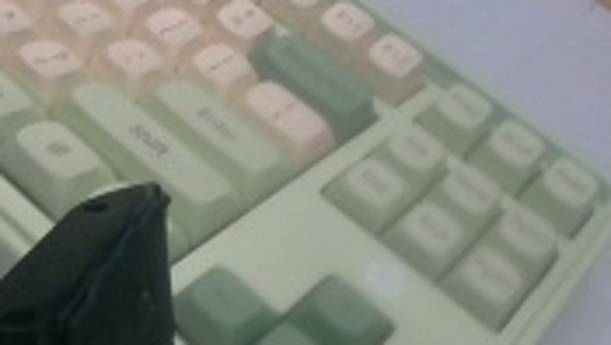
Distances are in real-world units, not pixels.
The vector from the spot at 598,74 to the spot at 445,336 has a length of 22.5 cm.
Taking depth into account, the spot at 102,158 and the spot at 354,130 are 7.0 cm apart.
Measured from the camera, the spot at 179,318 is 15.9 cm away.
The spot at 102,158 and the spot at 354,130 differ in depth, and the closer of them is the spot at 102,158.
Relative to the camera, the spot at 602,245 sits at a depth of 21.4 cm.
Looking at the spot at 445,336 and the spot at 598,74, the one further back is the spot at 598,74.
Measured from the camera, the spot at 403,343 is 17.2 cm away.
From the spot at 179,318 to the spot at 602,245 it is 12.5 cm.
